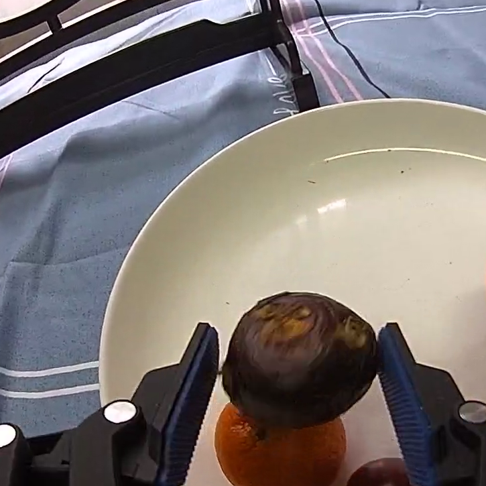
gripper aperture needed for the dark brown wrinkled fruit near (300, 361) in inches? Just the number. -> 1.6
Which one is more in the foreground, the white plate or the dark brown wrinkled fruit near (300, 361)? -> dark brown wrinkled fruit
